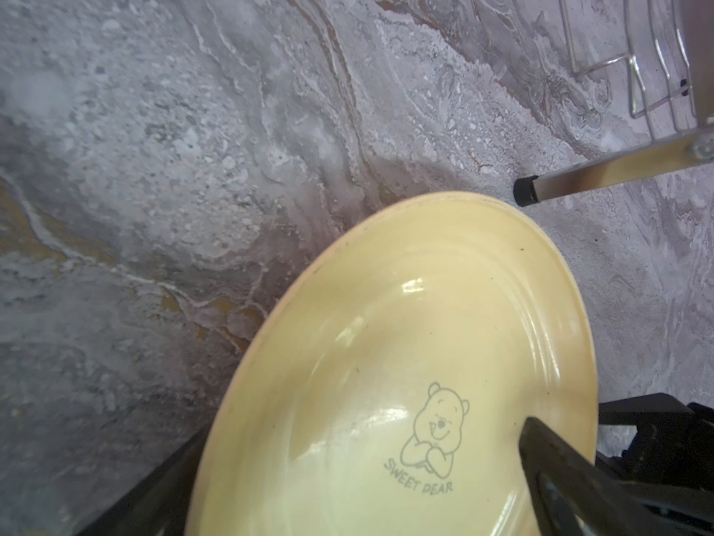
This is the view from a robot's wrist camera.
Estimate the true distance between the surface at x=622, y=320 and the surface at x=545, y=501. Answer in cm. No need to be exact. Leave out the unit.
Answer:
23
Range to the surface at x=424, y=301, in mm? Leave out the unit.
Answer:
126
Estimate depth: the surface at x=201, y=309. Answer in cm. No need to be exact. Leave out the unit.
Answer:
10
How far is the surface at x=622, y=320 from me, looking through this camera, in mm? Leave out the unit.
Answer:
237
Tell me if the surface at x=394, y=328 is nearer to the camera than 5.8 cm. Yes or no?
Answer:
No
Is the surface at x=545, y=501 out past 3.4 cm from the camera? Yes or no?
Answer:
Yes
